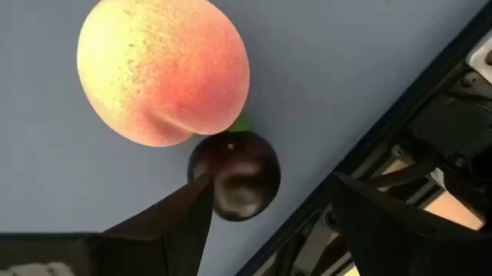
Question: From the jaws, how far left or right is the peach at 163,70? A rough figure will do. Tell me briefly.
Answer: That's 42 mm left.

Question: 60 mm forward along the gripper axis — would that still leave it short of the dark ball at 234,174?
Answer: No

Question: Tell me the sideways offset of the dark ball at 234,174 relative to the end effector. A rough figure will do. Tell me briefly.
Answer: 18 mm left, roughly.

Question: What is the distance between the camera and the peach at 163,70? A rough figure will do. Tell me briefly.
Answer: Approximately 93 mm.

